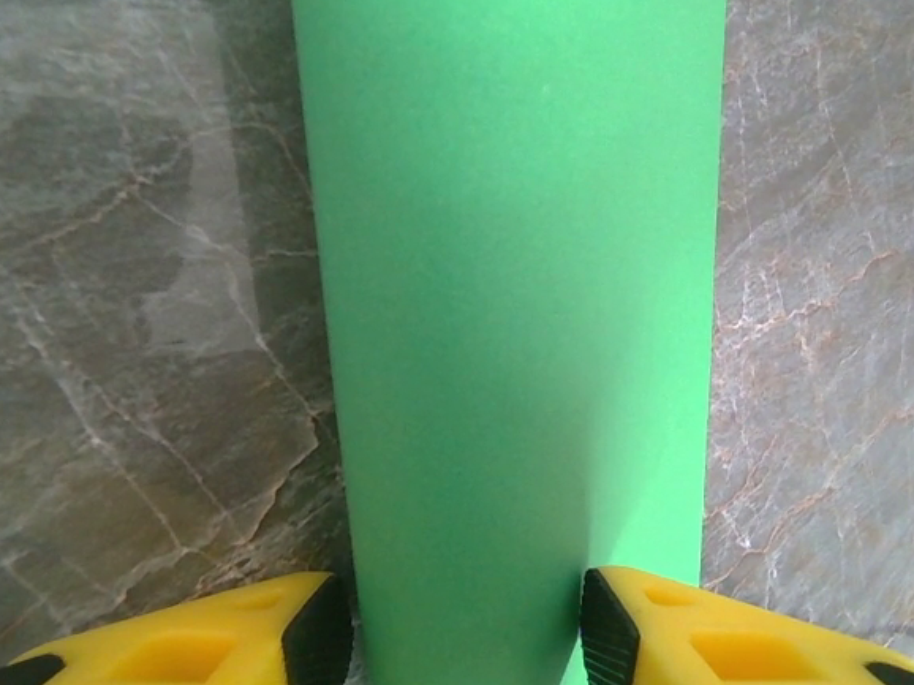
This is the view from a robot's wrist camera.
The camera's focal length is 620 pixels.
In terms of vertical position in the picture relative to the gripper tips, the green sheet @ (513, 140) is further up.
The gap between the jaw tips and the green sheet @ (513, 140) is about 6.5 centimeters.
